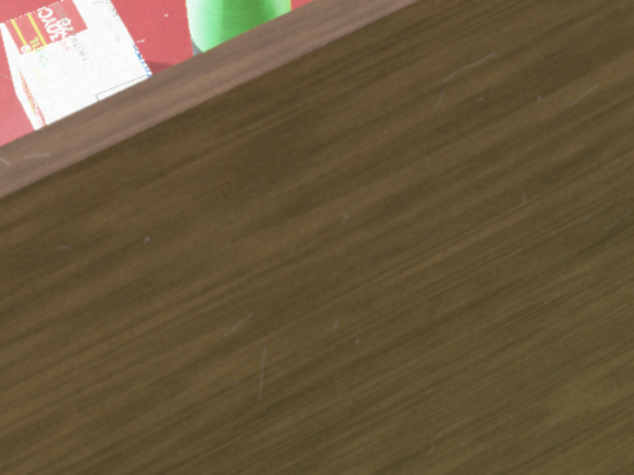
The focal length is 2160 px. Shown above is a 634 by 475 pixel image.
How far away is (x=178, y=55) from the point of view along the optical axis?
1.406m

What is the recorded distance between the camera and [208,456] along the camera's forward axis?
3.092 feet

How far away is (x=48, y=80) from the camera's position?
1307mm

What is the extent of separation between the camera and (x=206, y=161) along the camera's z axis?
0.776 metres

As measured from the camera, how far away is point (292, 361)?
3.015ft

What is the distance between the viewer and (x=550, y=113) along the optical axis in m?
0.879

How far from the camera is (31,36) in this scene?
132.7cm

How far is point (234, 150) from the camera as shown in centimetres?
78.0

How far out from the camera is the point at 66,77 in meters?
1.308
